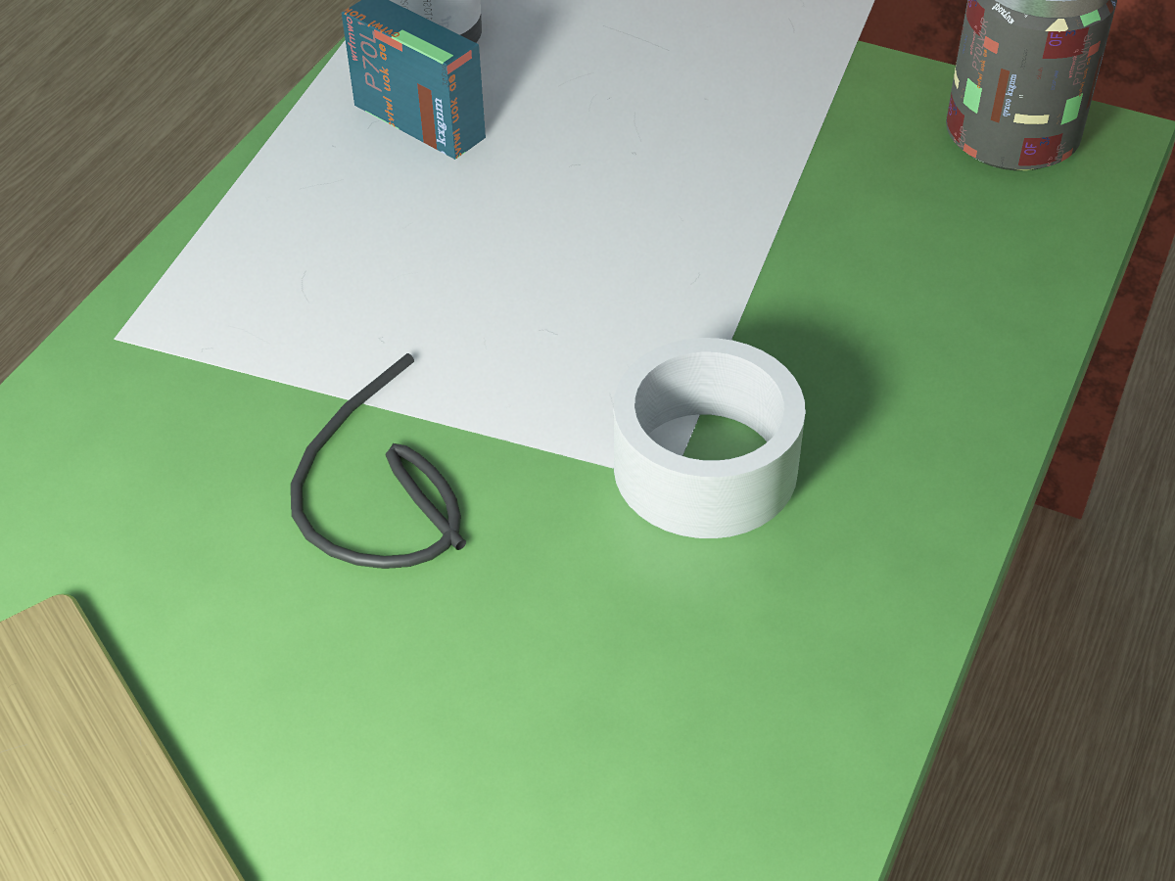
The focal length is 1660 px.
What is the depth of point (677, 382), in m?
0.884
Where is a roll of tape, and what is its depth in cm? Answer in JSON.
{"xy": [717, 392], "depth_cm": 89.2}
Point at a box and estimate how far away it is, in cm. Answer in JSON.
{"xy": [415, 75], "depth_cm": 103.0}
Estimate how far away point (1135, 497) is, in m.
1.871
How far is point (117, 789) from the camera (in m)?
0.743
